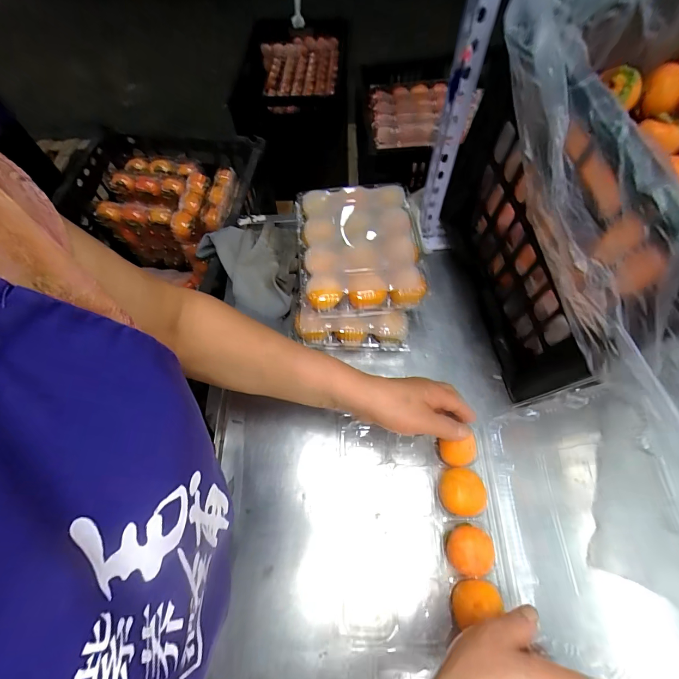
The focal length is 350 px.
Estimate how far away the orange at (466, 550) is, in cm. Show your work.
Endpoints: (469, 523), (469, 577)
Real span ≈ 5.7 cm
Span in pixels = 577 − 523 = 54 px
Depth = focal length × real span ÷ span in pixels = 350 × 5.7 ÷ 54 = 36.9 cm
